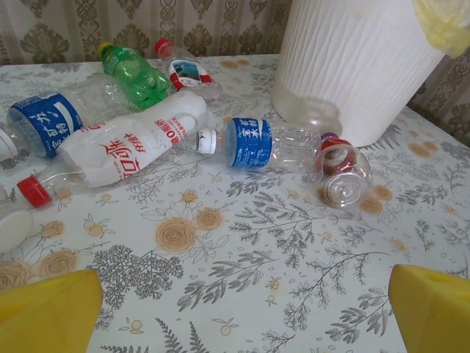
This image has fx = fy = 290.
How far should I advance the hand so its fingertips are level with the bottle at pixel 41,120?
22.0 centimetres
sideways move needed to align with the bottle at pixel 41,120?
Left: 20.6 centimetres
